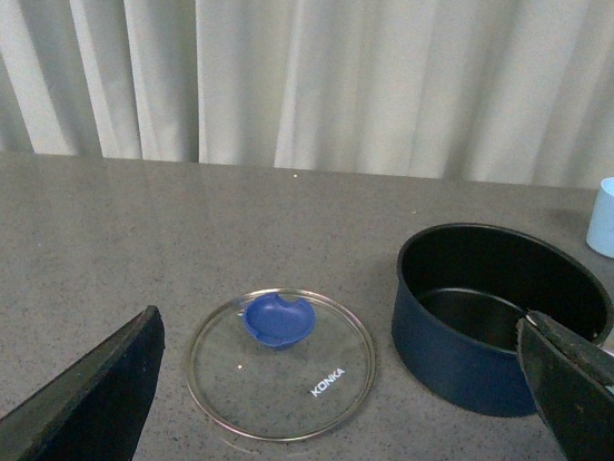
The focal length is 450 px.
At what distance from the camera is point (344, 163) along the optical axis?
757mm

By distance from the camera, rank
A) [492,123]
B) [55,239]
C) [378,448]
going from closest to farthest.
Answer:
[378,448], [55,239], [492,123]

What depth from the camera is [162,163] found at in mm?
765

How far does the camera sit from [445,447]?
335mm

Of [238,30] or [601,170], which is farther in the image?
[601,170]

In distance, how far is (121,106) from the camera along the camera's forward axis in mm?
702

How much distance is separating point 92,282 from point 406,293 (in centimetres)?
34.2

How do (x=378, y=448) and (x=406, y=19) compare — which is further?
(x=406, y=19)

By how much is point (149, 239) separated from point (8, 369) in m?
0.221

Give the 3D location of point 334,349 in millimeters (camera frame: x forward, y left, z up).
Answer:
(413, -25, -110)

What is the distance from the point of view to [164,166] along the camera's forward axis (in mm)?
753

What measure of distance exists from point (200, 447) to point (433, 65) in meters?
0.572

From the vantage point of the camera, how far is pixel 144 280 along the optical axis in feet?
1.614

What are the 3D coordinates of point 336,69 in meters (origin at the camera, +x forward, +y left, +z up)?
(0.672, -0.044, 0.243)

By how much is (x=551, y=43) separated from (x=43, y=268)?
0.710 meters

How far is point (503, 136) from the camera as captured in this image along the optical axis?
27.02 inches

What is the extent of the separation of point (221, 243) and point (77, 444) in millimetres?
495

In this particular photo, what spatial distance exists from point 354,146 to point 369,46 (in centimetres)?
15.9

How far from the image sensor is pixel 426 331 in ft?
1.141

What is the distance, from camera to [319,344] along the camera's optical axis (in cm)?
41.7

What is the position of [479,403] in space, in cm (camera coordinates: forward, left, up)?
(35.3, -13.7, -13.7)

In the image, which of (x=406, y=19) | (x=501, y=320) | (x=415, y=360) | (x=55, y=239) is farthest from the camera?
(x=406, y=19)
